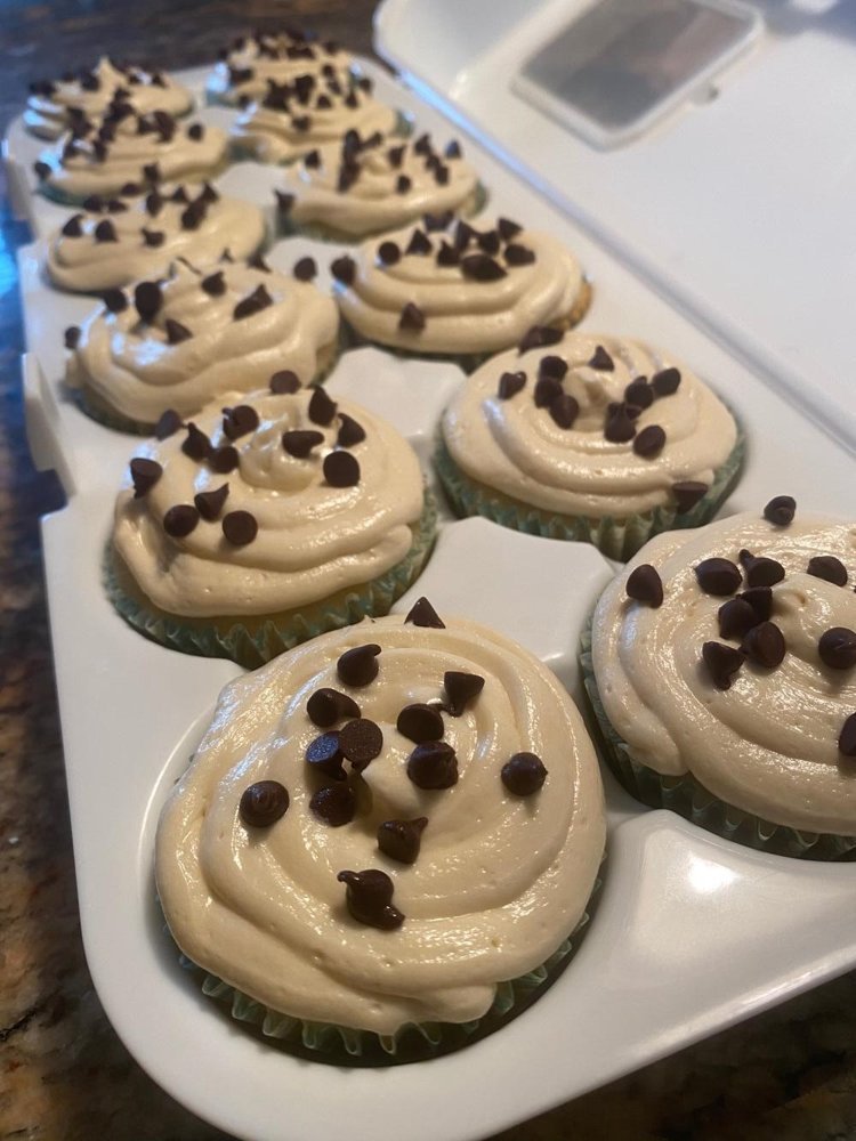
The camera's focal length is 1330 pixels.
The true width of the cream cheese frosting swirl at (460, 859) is 7.1 cm.
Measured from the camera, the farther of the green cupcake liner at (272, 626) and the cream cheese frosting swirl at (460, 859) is the green cupcake liner.
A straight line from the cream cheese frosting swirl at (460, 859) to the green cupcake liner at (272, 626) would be 7.0 cm long.
